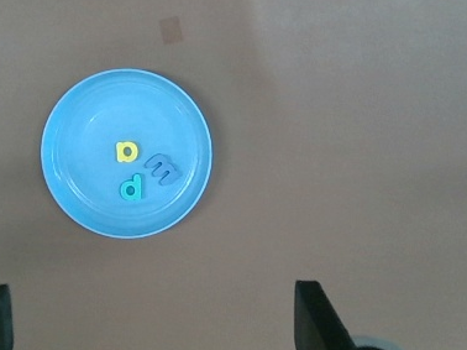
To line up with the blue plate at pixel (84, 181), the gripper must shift left.
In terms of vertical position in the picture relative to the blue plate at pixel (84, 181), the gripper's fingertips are further down.
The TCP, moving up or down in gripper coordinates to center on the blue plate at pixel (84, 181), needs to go 5.8 cm down.
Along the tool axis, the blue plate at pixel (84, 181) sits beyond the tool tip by 40.5 cm.
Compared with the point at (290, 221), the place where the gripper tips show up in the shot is lower.
